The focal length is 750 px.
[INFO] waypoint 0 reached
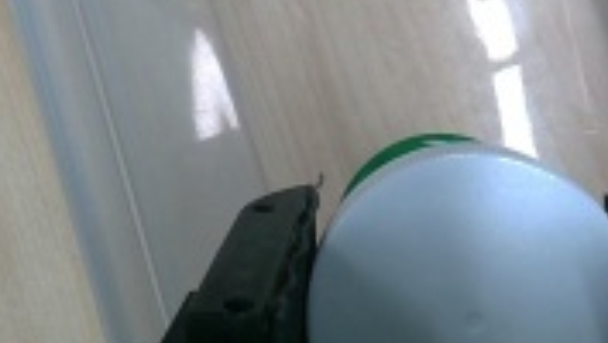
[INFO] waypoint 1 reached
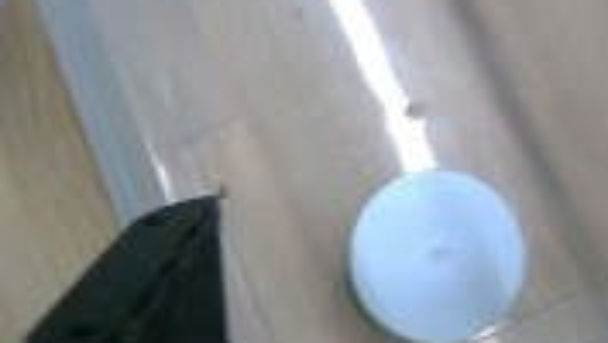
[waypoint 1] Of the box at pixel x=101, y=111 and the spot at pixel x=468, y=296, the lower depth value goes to the box at pixel x=101, y=111.
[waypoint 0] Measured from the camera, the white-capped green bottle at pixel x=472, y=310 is 9 centimetres away.
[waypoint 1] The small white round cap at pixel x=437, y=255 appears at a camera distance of 20 centimetres.
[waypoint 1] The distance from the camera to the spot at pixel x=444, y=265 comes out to 20 centimetres.
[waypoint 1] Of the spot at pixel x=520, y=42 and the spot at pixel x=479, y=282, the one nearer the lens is the spot at pixel x=479, y=282.
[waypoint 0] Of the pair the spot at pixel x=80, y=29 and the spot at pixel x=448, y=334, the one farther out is the spot at pixel x=80, y=29.
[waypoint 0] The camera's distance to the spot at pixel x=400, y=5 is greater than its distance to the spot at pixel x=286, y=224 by 9 centimetres.
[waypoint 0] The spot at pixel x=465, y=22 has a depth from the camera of 18 centimetres.
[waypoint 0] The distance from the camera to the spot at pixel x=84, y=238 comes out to 20 centimetres.
